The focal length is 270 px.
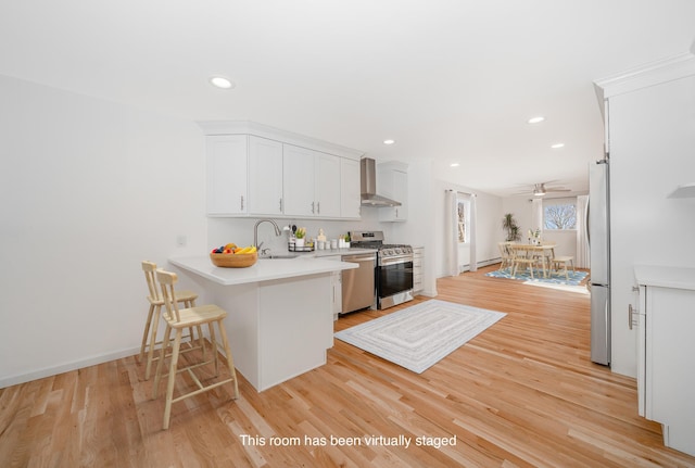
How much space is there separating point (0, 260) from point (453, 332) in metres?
4.16

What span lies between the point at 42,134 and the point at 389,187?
433 cm

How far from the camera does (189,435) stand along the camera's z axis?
5.17ft

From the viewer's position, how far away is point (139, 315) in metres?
2.67

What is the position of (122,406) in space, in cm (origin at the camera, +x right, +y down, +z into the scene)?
(-155, 119, 185)

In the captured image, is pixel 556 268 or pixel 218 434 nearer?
pixel 218 434

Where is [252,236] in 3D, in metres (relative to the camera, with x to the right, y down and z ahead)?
(-1.22, 0.03, 3.46)

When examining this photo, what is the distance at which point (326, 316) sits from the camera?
242 centimetres

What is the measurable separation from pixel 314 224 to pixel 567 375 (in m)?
3.29

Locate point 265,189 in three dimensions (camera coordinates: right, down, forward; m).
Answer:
(-0.99, -0.54, 3.24)

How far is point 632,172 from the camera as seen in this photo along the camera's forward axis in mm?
2115

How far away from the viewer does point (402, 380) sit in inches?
85.0

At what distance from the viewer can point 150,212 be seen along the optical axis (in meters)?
2.73

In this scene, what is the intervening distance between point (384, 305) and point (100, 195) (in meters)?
3.59

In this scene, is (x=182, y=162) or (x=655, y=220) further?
(x=182, y=162)

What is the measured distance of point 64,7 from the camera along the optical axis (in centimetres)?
146

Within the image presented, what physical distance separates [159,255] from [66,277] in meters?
0.68

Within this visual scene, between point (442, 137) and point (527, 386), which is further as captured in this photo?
point (442, 137)

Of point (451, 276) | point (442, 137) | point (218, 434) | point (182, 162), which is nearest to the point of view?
point (218, 434)

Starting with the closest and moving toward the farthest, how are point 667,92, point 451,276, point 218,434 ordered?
1. point 218,434
2. point 667,92
3. point 451,276

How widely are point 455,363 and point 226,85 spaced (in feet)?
10.3

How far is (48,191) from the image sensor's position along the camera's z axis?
2264 mm

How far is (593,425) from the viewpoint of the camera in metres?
1.65
